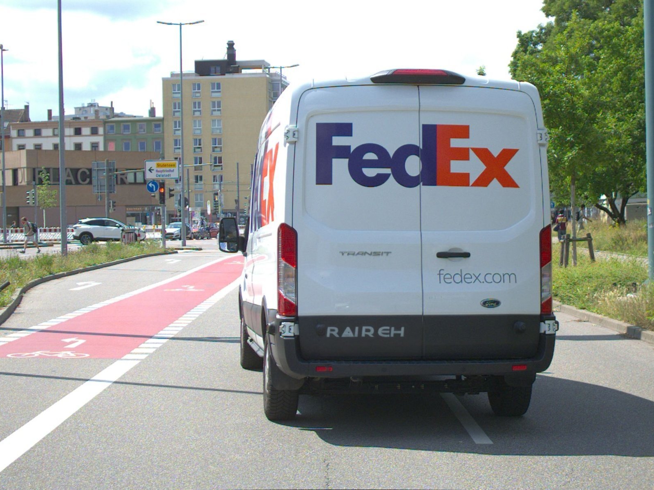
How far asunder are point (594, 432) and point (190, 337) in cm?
889

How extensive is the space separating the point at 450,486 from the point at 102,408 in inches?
155

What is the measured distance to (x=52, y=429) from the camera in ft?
33.0

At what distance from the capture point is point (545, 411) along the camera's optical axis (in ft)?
33.5

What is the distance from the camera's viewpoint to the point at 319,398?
404 inches

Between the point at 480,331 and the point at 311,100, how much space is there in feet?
6.26

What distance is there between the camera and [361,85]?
30.8 feet

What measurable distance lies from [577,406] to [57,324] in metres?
10.7

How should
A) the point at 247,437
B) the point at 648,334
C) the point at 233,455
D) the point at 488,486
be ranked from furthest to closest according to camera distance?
the point at 648,334, the point at 247,437, the point at 233,455, the point at 488,486

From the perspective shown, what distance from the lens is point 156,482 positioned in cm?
807

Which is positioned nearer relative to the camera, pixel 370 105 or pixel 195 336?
pixel 370 105

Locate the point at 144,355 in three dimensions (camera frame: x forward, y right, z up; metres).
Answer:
(15.66, -2.03, -1.23)

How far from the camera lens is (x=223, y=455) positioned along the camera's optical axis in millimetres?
9108

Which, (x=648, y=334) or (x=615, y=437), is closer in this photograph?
(x=615, y=437)

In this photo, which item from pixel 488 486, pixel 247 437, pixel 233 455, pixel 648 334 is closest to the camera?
pixel 488 486

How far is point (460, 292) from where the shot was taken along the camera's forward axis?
30.6 ft

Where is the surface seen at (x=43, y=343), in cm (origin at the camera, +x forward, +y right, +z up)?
(1713, -346, -120)

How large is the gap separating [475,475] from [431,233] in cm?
174

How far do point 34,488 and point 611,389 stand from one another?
638 centimetres

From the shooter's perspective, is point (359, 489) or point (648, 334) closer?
point (359, 489)

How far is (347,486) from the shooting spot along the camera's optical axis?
8.10 meters

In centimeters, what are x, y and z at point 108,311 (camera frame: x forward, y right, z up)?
(2349, -365, -110)

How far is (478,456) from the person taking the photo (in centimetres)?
903
